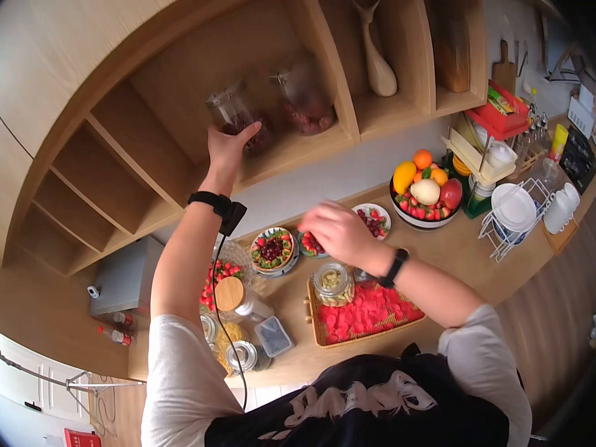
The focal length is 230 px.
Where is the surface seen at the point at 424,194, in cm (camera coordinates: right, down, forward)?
(34.9, -7.6, 55.9)

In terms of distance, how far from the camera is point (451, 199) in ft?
1.725

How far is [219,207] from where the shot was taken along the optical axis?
1.244ft

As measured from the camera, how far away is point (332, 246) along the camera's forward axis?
358 millimetres

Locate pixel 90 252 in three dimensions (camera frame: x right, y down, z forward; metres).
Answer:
(-0.712, 0.109, 0.545)

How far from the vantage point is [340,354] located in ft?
1.942

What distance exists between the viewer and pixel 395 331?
22.08 inches

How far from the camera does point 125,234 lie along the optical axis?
511 millimetres

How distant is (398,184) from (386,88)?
0.951 feet

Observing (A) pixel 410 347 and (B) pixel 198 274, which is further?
(A) pixel 410 347

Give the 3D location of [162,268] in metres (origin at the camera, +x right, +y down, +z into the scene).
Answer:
(-0.204, 0.070, 0.299)

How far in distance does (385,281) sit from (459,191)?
40.0 centimetres

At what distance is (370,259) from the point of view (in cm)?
35.9

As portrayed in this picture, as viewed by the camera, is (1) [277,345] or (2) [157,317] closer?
(2) [157,317]

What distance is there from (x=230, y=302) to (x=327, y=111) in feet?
1.684

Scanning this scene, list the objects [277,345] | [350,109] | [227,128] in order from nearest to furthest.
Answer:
[350,109] → [227,128] → [277,345]

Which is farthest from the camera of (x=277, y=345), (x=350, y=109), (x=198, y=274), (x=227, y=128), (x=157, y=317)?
(x=277, y=345)

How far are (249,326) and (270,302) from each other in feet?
0.382

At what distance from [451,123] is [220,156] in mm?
727

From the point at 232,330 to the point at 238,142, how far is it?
1.897ft

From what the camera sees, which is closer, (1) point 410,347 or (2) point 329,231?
(2) point 329,231

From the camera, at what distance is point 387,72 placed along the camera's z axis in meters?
0.427

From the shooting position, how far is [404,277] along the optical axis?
34.5 cm
